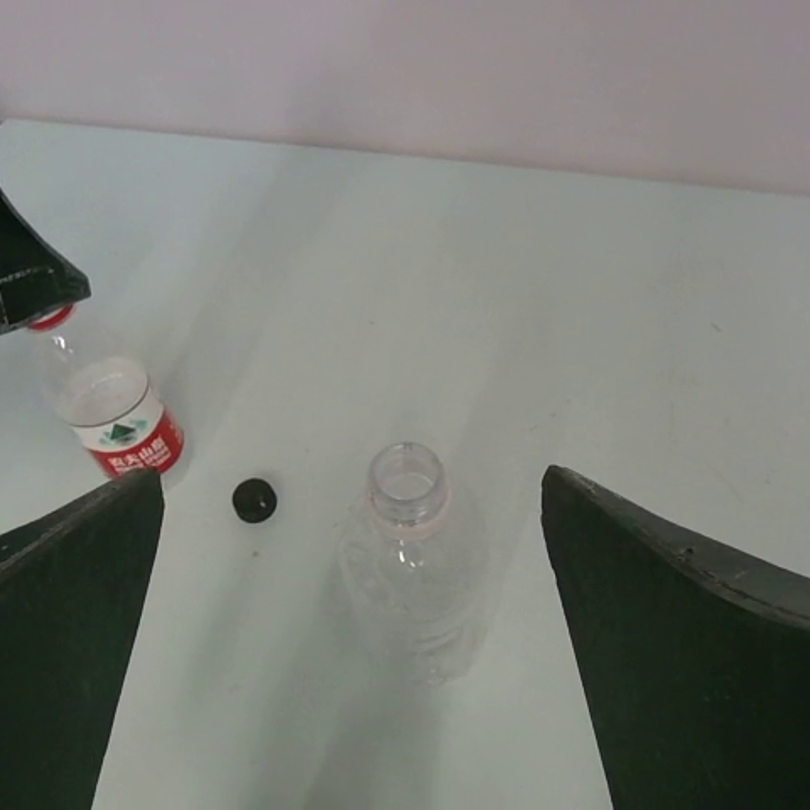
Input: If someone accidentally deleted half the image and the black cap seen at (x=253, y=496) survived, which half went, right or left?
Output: right
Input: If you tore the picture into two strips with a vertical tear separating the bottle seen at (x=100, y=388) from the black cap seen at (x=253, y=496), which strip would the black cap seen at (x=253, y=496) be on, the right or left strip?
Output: right
